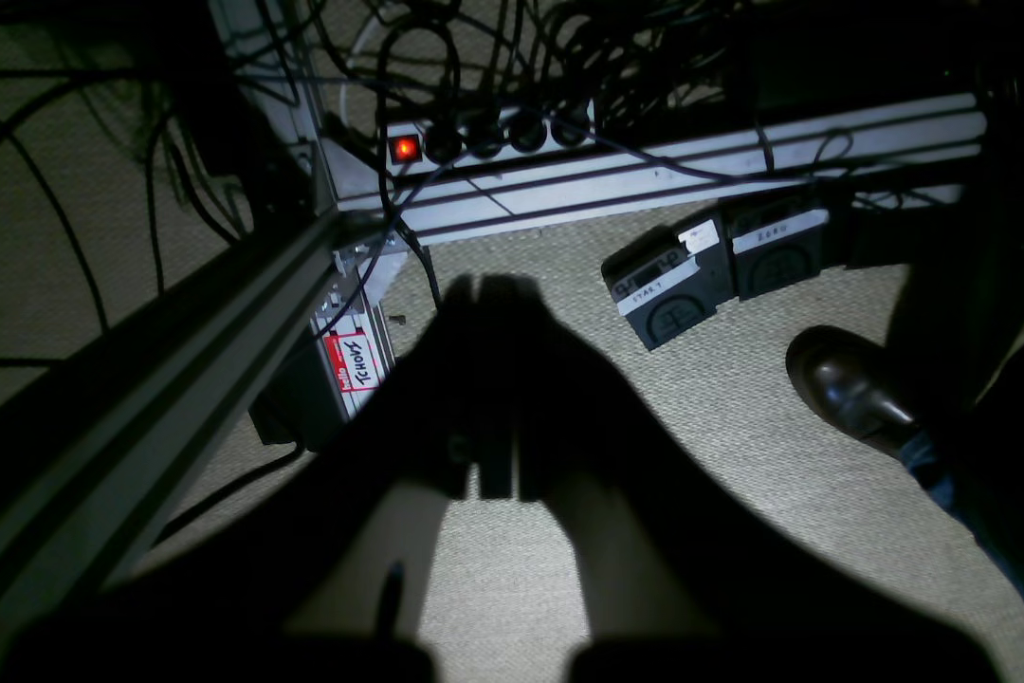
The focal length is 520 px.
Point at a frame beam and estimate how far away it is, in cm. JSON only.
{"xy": [137, 379], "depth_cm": 23.3}
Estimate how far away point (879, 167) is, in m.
0.522
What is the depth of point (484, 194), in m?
0.532
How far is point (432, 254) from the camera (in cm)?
62.5
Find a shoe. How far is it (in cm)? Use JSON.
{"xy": [847, 384], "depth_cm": 63.6}
